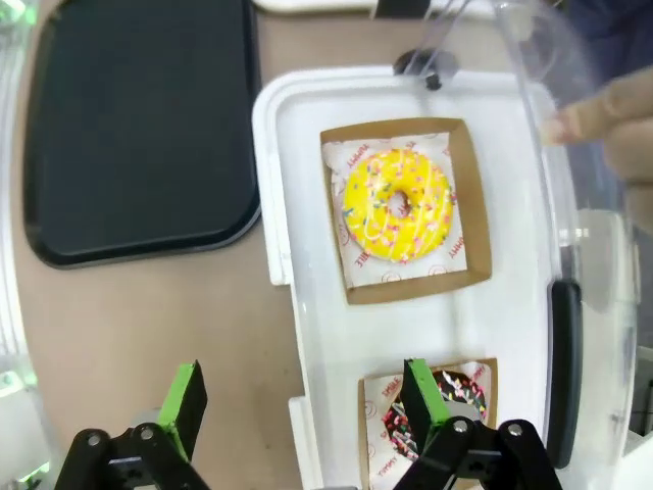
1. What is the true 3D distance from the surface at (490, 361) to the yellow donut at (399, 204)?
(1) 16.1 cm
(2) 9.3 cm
(1)
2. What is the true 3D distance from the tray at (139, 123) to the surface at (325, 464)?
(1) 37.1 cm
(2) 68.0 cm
(1)
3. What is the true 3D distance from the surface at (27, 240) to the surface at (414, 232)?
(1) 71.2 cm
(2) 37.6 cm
(2)
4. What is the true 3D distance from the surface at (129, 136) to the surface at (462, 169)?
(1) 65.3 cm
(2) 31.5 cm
(2)
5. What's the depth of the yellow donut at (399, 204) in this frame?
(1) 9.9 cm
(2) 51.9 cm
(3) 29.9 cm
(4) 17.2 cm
(3)
